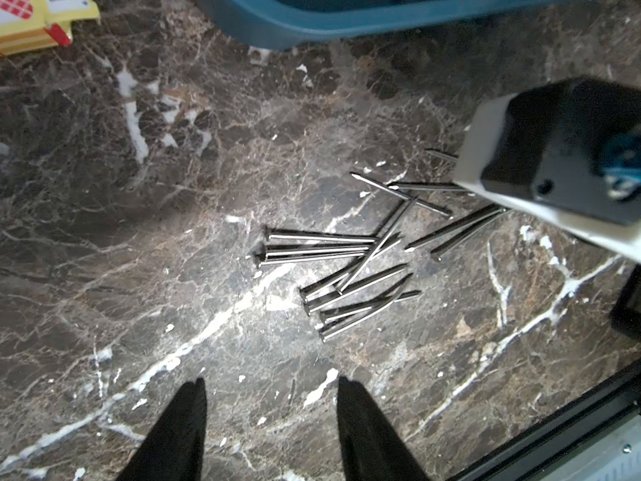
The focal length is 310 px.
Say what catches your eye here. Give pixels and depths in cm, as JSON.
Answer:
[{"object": "nails", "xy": [316, 237], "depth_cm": 17.7}]

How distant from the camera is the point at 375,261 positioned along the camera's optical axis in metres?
0.202

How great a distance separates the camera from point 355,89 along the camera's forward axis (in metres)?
0.168

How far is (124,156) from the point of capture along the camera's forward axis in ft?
0.426

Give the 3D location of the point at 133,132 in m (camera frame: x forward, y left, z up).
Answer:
(0.129, 0.087, 0.047)

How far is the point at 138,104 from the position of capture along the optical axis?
0.127 m

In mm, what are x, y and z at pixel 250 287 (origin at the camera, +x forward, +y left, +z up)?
(172, 41, -25)

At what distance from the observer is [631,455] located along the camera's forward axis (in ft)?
1.232

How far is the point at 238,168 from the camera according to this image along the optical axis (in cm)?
15.3

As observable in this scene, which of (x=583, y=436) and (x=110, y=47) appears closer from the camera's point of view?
(x=110, y=47)

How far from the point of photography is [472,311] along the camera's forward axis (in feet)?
0.809

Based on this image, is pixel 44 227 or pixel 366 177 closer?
pixel 44 227

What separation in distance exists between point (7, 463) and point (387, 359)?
223mm

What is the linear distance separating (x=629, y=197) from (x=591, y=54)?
0.665 ft

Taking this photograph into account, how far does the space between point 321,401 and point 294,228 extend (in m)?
0.113

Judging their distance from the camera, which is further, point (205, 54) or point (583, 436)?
point (583, 436)

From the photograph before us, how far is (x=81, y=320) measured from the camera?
13.9cm

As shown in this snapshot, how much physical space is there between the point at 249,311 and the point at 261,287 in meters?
0.014
